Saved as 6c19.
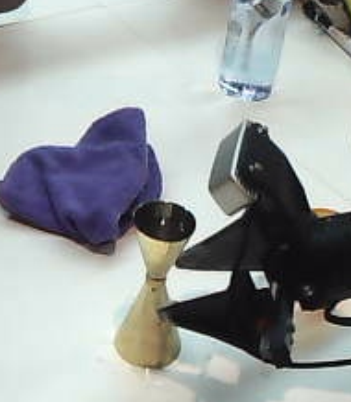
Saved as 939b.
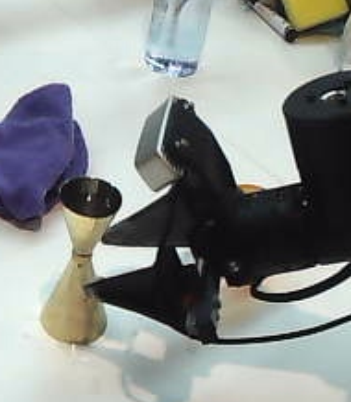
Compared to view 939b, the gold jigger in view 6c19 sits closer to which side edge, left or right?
right
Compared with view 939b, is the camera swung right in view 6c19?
no
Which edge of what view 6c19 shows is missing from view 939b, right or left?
left
